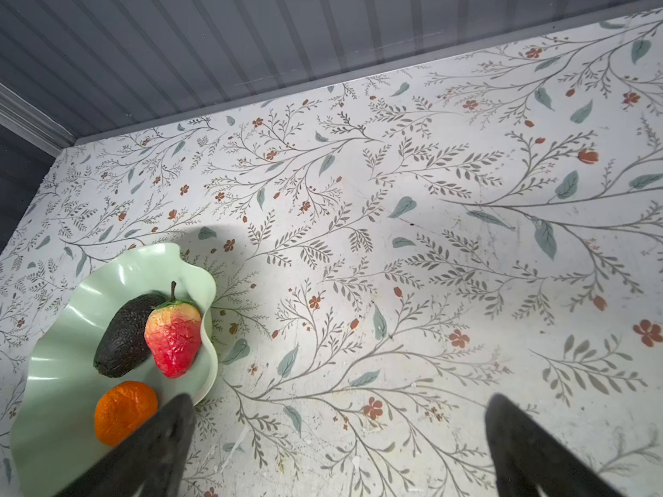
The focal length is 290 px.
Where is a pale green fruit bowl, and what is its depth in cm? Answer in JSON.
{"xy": [54, 445], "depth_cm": 28.0}
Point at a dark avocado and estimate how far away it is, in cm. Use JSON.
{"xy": [121, 351], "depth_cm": 30.2}
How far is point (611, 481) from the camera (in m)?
0.19
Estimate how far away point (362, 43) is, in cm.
42.5
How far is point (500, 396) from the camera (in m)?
0.09
